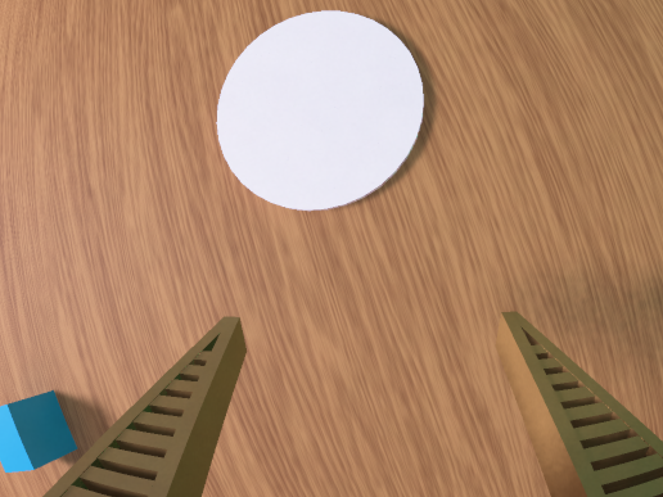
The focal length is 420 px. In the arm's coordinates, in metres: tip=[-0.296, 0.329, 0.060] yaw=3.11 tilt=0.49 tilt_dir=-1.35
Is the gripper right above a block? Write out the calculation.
Block: at (28, 433)
Going straight down, the gripper lands at: (390, 306)
Gap right in the picture ~ -0.198 m
Gap up in the picture ~ -0.080 m
Picture right, in the arm's axes = (cos(yaw), sin(yaw)) = (cos(3.11), sin(3.11)) = (-1.000, 0.032)
Picture up, in the arm's axes = (-sin(yaw), cos(yaw)) = (-0.032, -1.000)
Move = gap right * picture right + gap up * picture up = -0.198 * (-1.000, 0.032) + (-0.080) * (-0.032, -1.000) = (0.201, 0.074) m
Goal = tip + move = (-0.296, 0.329) + (0.201, 0.074) = (-0.095, 0.403) m
Distance to move = sqrt(0.201**2 + 0.074**2) = 0.214 m
Lined up (within 0.02 m)? 0.214 >= 0.02, so no
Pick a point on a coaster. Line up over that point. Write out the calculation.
Coaster: at (320, 111)
Going straight down, the gripper lands at: (390, 306)
Gap right in the picture ~ -0.029 m
Gap up in the picture ~ 0.085 m
Picture right, in the arm's axes = (cos(yaw), sin(yaw)) = (cos(3.11), sin(3.11)) = (-1.000, 0.032)
Picture up, in the arm's axes = (-sin(yaw), cos(yaw)) = (-0.032, -1.000)
Move = gap right * picture right + gap up * picture up = -0.029 * (-1.000, 0.032) + 0.085 * (-0.032, -1.000) = (0.026, -0.086) m
Goal = tip + move = (-0.296, 0.329) + (0.026, -0.086) = (-0.270, 0.243) m
Distance to move = sqrt(0.026**2 + (-0.086)**2) = 0.090 m
Lined up before the move (within 0.02 m)? 0.090 >= 0.02, so no
